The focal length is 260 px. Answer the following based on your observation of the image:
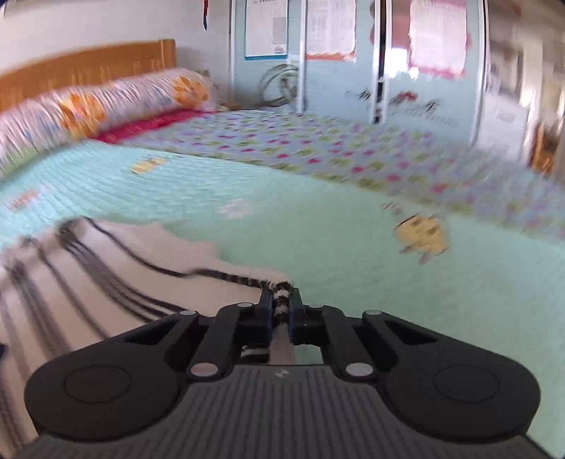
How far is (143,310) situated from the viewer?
0.166 metres

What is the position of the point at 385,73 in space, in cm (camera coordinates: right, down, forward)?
(71.6, -112.0, 152.4)

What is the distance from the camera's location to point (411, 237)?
272 millimetres

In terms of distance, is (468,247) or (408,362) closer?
(408,362)

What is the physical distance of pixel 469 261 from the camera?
230 mm

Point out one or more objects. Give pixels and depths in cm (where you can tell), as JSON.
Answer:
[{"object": "floral rolled duvet", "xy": [88, 102], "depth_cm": 69.9}, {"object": "wooden headboard", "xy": [88, 67], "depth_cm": 89.5}, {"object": "mint quilted cover", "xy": [335, 233], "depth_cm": 28.6}, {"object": "flowered band", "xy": [318, 141]}, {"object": "sweater", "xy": [117, 275], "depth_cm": 19.7}, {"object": "striped cuff", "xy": [281, 291]}]

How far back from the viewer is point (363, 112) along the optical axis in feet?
5.819

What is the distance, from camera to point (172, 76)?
3.342 ft

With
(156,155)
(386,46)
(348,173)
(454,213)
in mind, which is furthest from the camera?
(386,46)

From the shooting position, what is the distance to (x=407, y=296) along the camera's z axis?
0.203 meters

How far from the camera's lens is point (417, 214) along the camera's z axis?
0.312 metres

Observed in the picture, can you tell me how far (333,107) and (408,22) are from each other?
932mm

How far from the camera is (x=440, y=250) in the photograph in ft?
0.816

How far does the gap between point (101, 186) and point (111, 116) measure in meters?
0.555

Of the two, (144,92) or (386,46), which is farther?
(386,46)

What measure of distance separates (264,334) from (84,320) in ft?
0.559

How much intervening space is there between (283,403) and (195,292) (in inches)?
5.75

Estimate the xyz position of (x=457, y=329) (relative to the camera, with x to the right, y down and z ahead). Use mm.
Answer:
(139, 79, 166)
